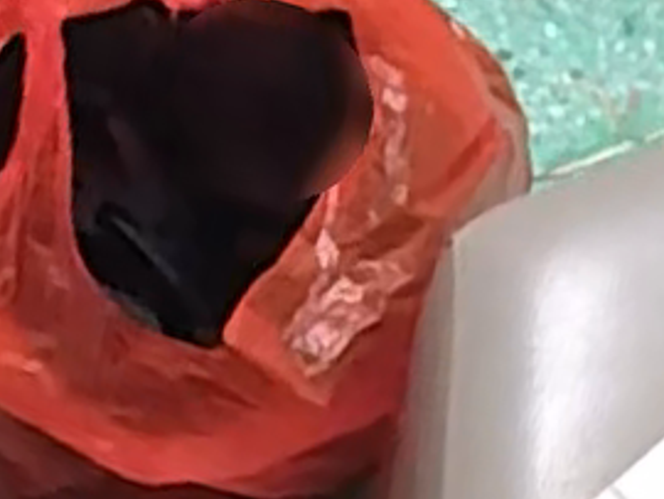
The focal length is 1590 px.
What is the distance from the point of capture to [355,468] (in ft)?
2.919

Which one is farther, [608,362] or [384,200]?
[384,200]

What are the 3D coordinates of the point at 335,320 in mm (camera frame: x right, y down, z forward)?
(2, 31, 689)

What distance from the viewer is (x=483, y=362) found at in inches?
24.45

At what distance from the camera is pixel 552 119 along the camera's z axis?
1.098 m

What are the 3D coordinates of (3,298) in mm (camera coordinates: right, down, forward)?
(-137, 21, 661)

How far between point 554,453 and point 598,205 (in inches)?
4.60

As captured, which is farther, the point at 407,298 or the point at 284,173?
the point at 284,173

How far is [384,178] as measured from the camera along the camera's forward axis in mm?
710

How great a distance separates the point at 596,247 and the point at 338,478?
291 mm

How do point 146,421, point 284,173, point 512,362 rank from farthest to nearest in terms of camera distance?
point 284,173, point 146,421, point 512,362

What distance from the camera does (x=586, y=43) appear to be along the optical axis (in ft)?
3.713

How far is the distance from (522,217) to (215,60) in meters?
0.314

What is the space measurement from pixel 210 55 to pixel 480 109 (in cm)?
20.9

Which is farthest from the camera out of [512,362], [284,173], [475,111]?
[284,173]

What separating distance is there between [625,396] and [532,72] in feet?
1.736

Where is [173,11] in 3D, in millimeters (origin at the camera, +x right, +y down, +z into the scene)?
(-87, -131, 874)

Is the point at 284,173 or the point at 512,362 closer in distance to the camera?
the point at 512,362

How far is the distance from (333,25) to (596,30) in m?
0.320

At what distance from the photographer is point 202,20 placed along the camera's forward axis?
0.904 m

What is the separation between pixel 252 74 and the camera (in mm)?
905

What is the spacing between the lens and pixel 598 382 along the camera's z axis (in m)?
0.614

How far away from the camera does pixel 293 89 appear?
898 mm
